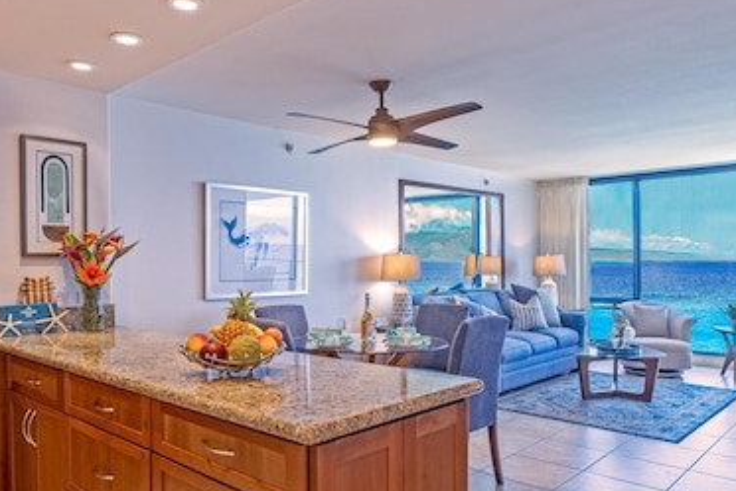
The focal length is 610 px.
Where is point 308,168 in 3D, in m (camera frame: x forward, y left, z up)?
(5.39, 0.54, 0.66)

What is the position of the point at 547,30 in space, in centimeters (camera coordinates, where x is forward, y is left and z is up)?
(326, -86, 105)

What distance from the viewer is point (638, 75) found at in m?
4.15

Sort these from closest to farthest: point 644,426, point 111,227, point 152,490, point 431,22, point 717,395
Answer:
point 152,490
point 431,22
point 111,227
point 644,426
point 717,395

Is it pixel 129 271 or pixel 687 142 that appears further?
pixel 687 142

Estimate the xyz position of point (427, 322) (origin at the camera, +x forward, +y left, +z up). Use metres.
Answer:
(4.65, -0.43, -0.59)

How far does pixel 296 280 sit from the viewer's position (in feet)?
17.0

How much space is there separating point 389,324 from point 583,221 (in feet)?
12.5

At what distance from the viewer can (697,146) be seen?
6644 millimetres

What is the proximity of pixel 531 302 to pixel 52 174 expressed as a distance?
5.40 metres

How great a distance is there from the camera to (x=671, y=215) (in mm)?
8565

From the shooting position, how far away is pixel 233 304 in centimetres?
215

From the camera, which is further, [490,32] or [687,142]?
[687,142]

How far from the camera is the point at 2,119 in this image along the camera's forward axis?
3.09 metres

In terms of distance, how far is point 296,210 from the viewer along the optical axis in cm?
521

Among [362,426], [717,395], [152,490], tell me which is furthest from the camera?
[717,395]

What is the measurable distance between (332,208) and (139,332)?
9.14ft

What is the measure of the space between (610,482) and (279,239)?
2.92 metres

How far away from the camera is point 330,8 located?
111 inches

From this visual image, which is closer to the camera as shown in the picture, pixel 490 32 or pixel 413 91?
pixel 490 32

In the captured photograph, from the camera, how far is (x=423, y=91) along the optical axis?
4.20 meters

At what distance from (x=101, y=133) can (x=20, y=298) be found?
1117 mm

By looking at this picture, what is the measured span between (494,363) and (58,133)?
2855 mm
